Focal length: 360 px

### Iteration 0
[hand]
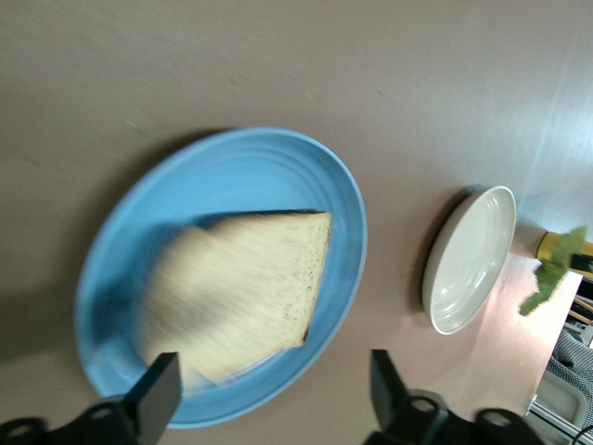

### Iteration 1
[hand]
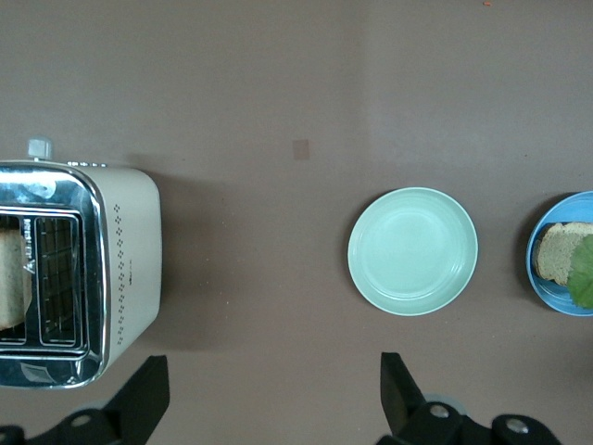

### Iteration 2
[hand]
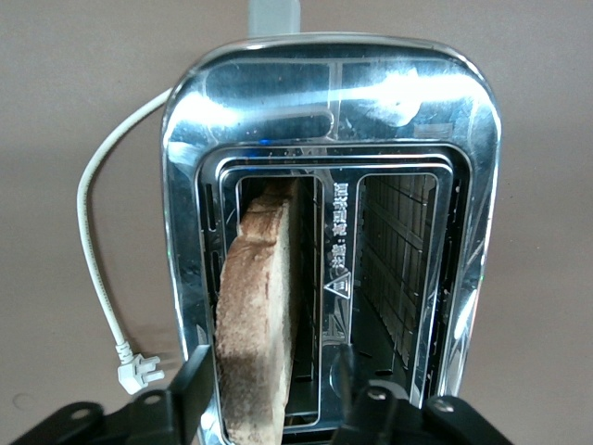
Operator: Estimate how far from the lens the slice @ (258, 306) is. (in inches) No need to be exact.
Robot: Looks like 5 inches.
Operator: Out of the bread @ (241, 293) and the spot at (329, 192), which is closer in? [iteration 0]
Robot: That's the bread @ (241, 293).
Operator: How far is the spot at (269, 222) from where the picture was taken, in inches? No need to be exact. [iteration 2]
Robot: Estimated at 6 inches.
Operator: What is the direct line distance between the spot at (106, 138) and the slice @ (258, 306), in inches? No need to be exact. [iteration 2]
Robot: My estimate is 10 inches.
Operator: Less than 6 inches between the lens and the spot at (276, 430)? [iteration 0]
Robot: no
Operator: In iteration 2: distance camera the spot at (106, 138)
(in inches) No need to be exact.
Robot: About 12 inches from the camera.
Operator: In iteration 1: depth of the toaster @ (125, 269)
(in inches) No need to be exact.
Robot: It's roughly 16 inches from the lens.
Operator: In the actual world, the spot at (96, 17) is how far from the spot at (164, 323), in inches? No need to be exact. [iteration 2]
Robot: That's roughly 11 inches.
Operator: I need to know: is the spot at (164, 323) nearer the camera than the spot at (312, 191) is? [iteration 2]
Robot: no
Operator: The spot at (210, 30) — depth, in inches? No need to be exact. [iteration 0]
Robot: Its depth is about 7 inches.
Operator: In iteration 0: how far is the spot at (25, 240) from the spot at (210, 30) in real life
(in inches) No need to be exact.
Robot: That's roughly 5 inches.
